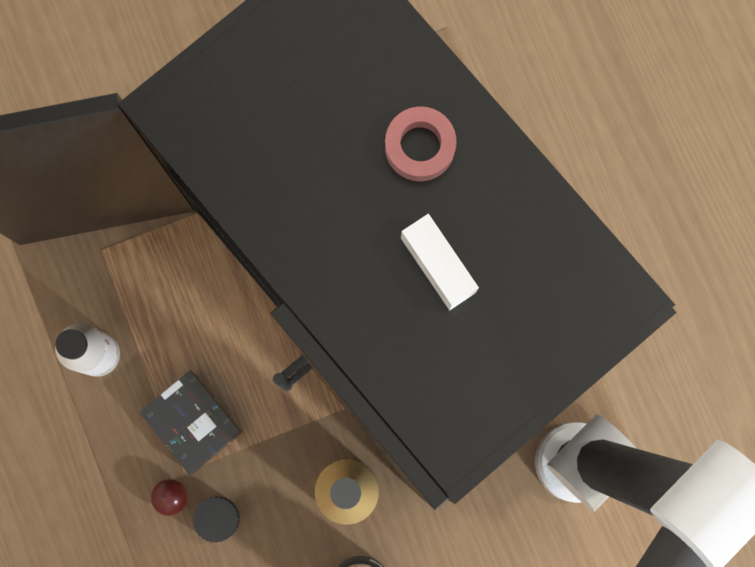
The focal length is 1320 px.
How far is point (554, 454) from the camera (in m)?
1.43
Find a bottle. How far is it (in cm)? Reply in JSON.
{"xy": [346, 492], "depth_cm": 128.0}
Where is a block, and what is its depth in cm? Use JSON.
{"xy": [439, 261], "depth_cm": 100.4}
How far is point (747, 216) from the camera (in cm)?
223.3
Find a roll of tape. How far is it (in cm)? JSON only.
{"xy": [430, 123], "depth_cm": 103.3}
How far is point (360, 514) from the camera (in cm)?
131.9
